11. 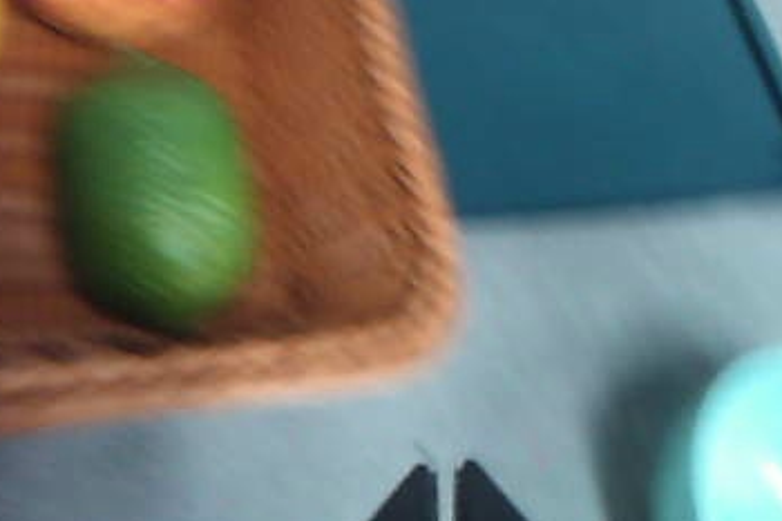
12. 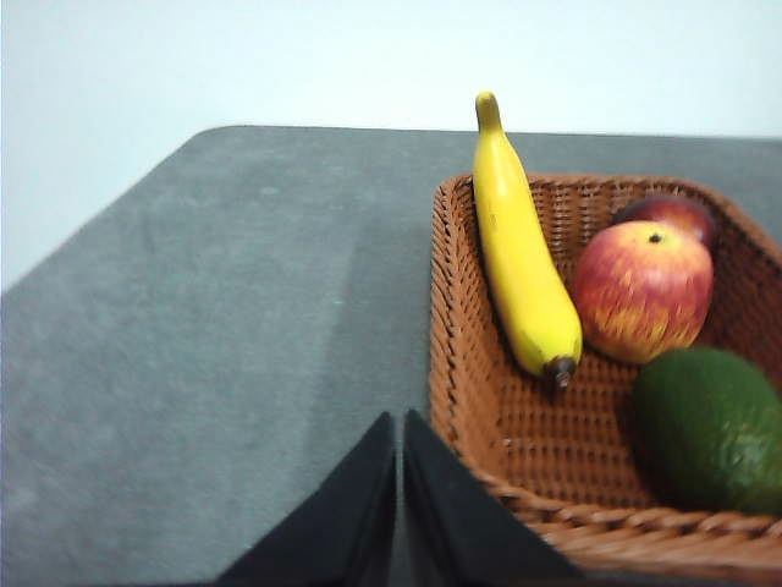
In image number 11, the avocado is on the left.
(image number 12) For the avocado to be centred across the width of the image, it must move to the left.
